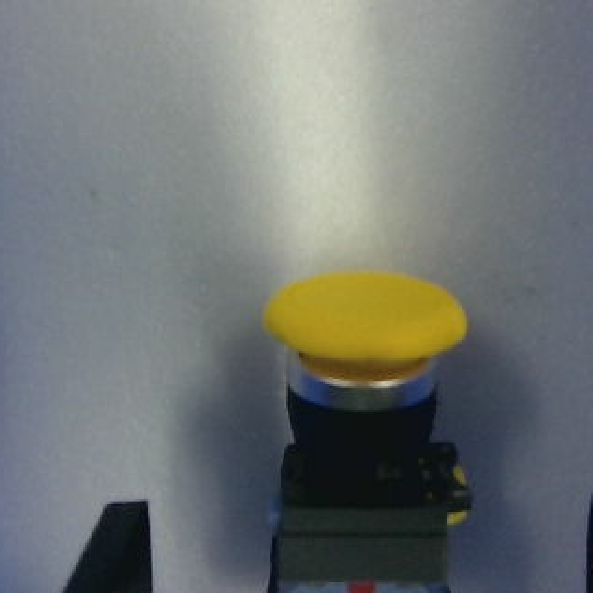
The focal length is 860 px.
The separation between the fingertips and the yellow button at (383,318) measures 1.6 in.
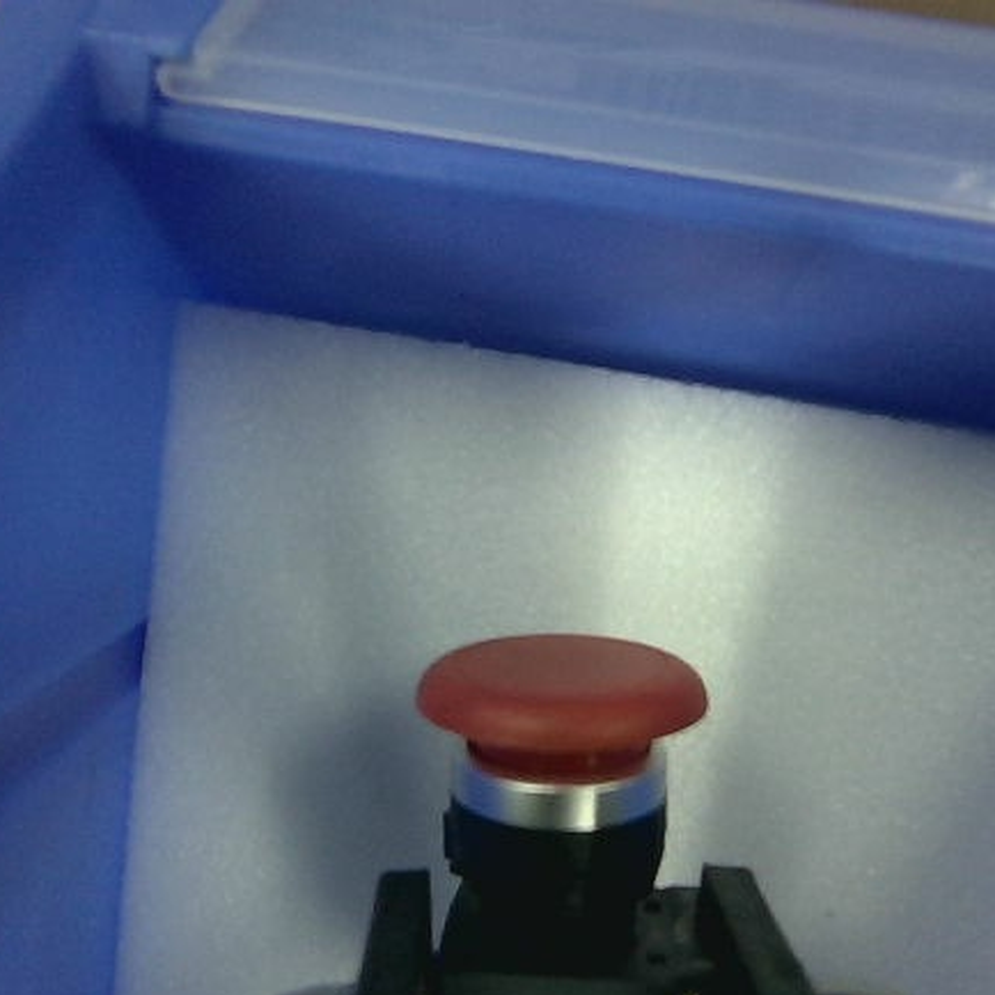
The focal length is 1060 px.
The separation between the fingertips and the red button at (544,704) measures 1.8 in.
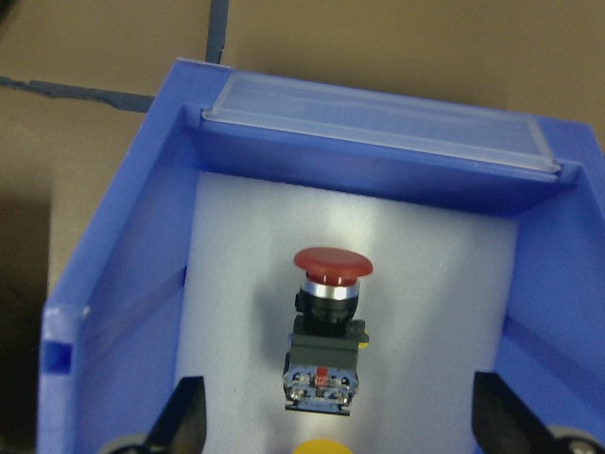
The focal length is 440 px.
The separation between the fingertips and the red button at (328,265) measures 2.3 in.
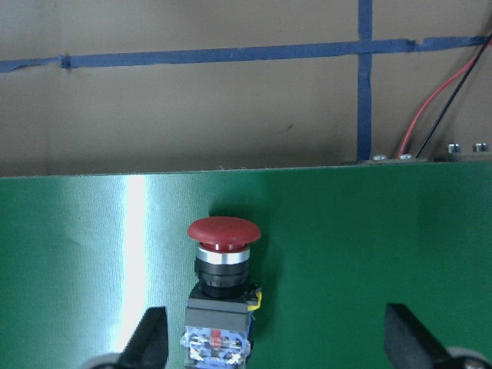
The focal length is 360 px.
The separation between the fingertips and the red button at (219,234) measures 2.0 in.
